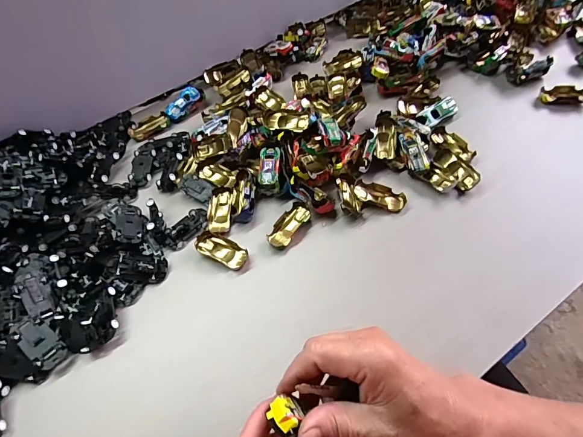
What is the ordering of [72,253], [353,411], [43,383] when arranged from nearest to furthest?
[353,411] < [43,383] < [72,253]

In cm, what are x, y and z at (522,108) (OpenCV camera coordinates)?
(33.7, -15.9, 53.5)

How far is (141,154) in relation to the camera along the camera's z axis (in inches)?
20.63

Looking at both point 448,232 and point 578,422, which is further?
point 448,232

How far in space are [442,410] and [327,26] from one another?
0.678m

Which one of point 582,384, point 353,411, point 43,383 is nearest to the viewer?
point 353,411

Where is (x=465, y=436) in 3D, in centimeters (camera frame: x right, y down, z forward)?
(10.5, 13.2, 22.2)

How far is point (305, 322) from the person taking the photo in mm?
393

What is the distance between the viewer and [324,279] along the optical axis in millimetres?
416

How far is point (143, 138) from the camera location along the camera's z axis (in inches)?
22.23

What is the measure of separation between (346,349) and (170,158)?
0.394 meters

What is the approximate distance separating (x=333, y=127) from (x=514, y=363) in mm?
921

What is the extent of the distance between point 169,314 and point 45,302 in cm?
13.7

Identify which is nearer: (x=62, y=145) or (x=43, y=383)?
(x=43, y=383)

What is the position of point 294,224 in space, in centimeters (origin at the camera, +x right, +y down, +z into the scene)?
(0.4, 0.7, 44.9)

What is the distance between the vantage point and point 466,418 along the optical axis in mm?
226

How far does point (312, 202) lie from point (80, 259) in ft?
0.904

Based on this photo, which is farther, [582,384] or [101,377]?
[582,384]

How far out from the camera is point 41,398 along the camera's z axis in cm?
36.2

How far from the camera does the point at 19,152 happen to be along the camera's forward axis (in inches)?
19.47

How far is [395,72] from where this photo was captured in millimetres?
596

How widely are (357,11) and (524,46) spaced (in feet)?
0.946

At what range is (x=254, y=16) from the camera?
0.623 m
